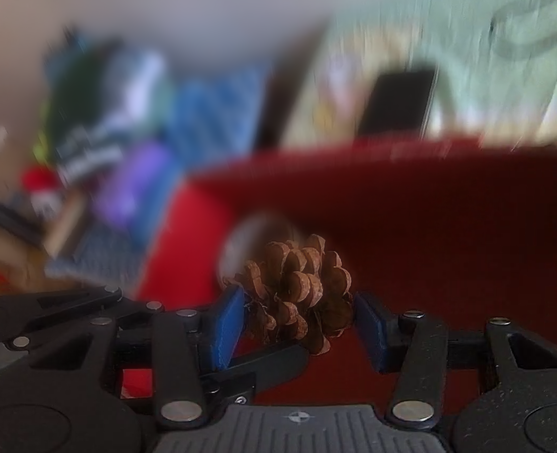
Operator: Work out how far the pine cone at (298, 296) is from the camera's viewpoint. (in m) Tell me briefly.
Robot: I'd say 0.127 m.
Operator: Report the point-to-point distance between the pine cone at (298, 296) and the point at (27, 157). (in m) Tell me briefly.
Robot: It's about 1.059 m.
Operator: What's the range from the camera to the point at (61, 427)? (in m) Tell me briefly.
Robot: Its depth is about 0.050 m.
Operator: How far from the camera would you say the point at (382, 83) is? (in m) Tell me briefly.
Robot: The depth is 0.345 m.
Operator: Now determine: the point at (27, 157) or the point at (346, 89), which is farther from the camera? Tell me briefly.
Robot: The point at (27, 157) is more distant.
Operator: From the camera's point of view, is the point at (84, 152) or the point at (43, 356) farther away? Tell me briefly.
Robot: The point at (84, 152) sits farther back.
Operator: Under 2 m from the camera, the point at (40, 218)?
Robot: Yes.
